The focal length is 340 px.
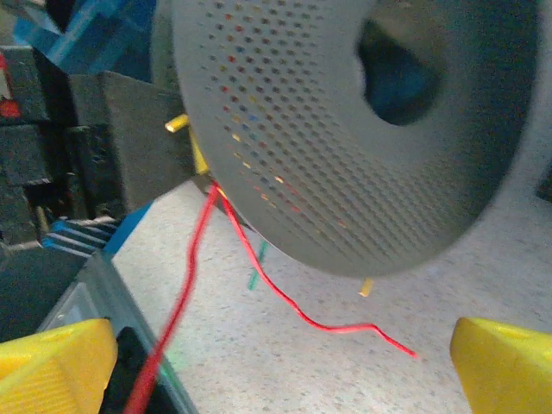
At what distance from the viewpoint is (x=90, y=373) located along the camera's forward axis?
0.08 metres

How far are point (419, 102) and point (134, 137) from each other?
13.2cm

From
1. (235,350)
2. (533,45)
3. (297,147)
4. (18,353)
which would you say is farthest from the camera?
(235,350)

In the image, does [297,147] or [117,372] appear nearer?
[297,147]

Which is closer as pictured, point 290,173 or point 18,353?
point 18,353

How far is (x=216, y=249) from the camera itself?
48.2 centimetres

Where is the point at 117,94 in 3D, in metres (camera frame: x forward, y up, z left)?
(0.136, 0.047, 0.065)

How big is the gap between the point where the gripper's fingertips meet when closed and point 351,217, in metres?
0.07

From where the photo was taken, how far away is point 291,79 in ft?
0.40

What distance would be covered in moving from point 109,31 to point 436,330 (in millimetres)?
591

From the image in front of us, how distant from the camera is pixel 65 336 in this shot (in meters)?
0.08

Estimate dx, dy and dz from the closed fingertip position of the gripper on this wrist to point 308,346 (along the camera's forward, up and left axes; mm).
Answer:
(261, -108, -31)

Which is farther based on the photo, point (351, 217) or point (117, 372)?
point (117, 372)

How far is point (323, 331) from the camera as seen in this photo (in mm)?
352

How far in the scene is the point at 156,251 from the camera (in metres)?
0.55

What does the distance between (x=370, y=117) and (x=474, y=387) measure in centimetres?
10.1

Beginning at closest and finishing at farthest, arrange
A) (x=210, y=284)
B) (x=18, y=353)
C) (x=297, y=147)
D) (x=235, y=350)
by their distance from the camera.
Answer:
(x=18, y=353) < (x=297, y=147) < (x=235, y=350) < (x=210, y=284)

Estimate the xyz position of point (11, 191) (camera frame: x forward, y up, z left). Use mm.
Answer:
(111, 6, 88)

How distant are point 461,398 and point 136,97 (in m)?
0.32

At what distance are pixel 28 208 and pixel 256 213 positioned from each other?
7.7 centimetres

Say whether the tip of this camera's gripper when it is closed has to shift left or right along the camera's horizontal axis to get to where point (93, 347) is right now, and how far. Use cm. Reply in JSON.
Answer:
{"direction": "left", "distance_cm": 4.8}

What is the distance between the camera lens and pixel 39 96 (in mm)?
109

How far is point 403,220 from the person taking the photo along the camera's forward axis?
159mm

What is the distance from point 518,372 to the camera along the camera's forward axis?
69 mm

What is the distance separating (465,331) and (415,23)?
0.13 m

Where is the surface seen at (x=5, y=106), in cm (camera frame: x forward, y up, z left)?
(11.0, 3.4, 8.9)

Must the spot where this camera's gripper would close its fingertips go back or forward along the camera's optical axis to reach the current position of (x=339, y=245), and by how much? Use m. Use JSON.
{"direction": "forward", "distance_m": 0.053}
